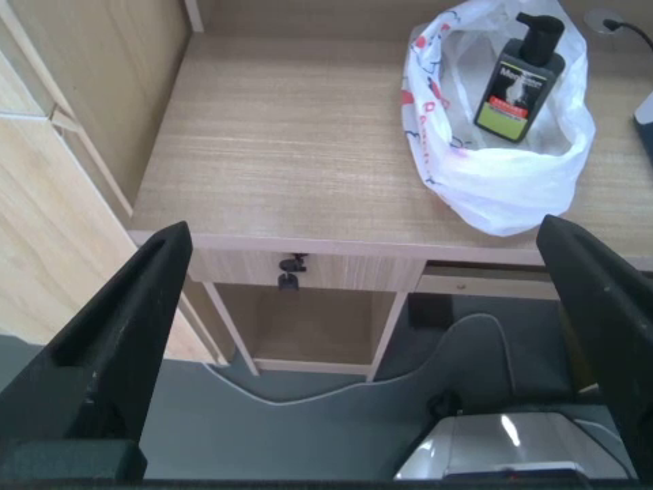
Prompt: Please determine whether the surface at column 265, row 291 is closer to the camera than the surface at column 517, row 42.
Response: No

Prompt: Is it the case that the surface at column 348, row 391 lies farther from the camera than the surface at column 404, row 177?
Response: Yes

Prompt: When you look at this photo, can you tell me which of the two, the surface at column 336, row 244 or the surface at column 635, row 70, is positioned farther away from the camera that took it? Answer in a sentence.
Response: The more distant is the surface at column 635, row 70.

